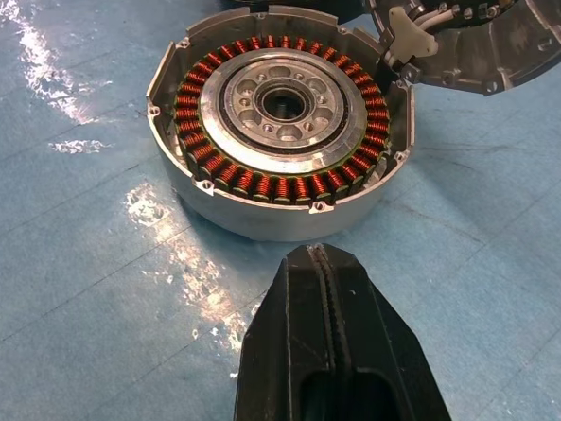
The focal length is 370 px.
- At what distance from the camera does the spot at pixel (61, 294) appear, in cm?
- Approximately 12.5 cm.
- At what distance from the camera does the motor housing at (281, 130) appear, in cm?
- Approximately 13.2 cm.
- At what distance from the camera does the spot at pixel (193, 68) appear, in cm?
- Approximately 14.2 cm.
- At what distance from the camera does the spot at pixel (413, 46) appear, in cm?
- Approximately 13.2 cm.
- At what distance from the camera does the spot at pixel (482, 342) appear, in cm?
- Approximately 13.0 cm.
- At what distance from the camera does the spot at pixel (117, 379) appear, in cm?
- Approximately 11.5 cm.
